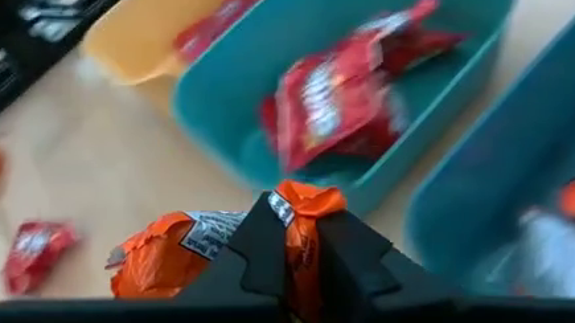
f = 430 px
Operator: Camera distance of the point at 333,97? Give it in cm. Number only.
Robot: 24.7
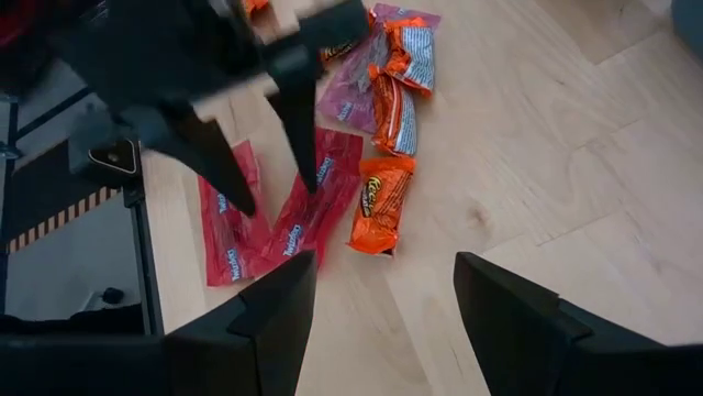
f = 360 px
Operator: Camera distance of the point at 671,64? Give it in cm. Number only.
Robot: 22.1
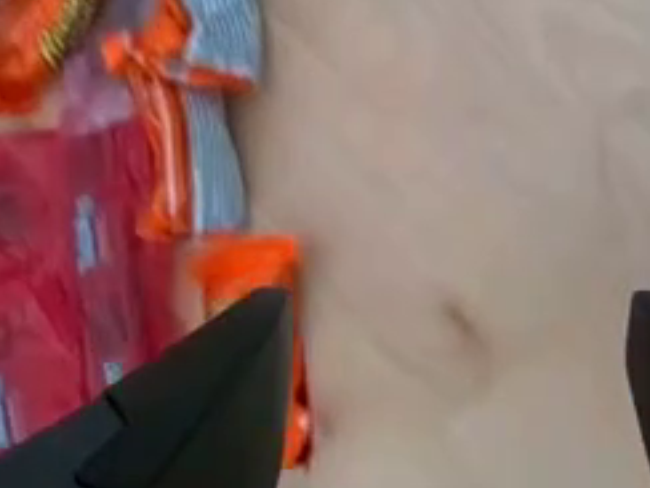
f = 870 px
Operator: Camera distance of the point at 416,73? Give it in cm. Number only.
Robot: 26.7
